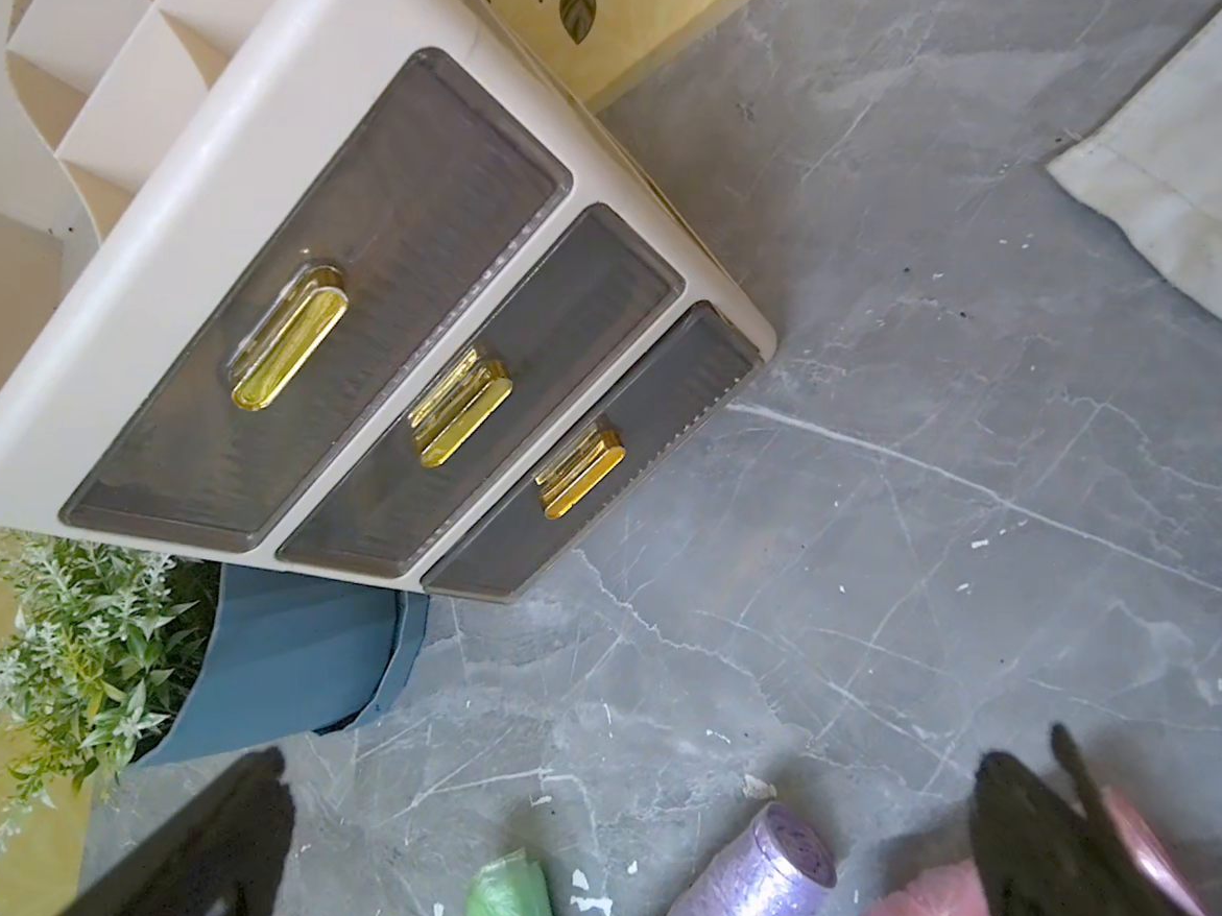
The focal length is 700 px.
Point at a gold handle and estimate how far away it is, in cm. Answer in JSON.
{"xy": [312, 305], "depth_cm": 20.2}
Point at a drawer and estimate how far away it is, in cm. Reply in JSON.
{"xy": [437, 184], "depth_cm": 19.3}
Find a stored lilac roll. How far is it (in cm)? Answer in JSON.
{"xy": [765, 884], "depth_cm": 25.5}
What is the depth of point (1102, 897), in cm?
6.8
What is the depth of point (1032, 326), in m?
0.293
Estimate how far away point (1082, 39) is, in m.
0.318
